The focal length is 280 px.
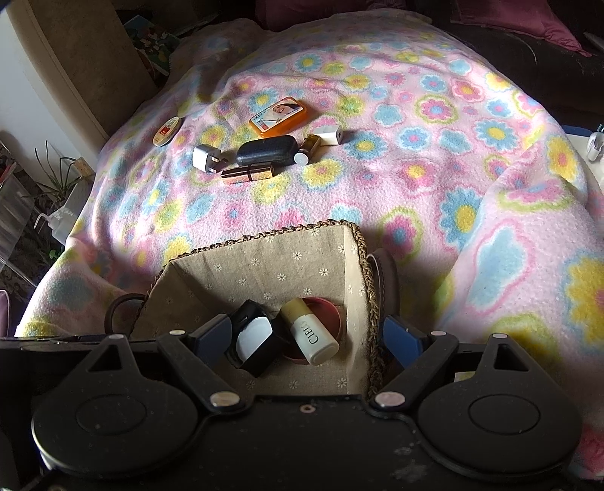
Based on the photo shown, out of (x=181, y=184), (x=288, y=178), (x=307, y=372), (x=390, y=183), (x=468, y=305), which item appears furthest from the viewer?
(x=181, y=184)

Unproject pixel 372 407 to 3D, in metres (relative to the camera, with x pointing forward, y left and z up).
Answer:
(0.054, -0.014, -0.035)

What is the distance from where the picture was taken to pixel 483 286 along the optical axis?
0.489 feet

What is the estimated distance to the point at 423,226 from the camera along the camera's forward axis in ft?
0.858

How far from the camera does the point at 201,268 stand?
0.302m

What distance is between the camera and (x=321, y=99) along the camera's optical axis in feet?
1.415

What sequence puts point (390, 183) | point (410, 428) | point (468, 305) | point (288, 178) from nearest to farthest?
point (410, 428) → point (468, 305) → point (390, 183) → point (288, 178)

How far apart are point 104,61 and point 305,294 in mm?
840

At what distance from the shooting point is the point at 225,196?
347 millimetres

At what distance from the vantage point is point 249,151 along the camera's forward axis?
0.362m

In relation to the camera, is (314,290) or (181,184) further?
(181,184)

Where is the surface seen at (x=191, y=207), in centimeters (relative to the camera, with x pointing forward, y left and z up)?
(35.3, 15.9, 5.7)

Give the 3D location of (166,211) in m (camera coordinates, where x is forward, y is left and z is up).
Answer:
(0.368, 0.206, 0.055)

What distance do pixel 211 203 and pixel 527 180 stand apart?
1.197ft

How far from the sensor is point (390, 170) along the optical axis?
30.7cm

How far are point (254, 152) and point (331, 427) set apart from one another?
0.361 metres

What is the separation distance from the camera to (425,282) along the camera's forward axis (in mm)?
246

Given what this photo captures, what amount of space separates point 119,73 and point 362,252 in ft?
2.862

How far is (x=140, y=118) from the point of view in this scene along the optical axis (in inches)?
22.15

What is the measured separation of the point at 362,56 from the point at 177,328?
1.900ft

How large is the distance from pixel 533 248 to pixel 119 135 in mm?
773
